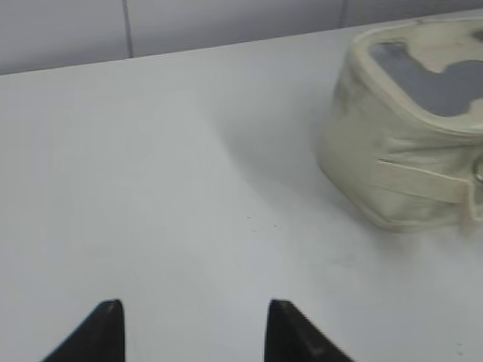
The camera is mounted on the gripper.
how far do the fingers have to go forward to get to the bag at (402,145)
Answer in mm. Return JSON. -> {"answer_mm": 267}
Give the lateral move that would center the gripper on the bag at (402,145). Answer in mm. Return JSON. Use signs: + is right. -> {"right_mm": 173}
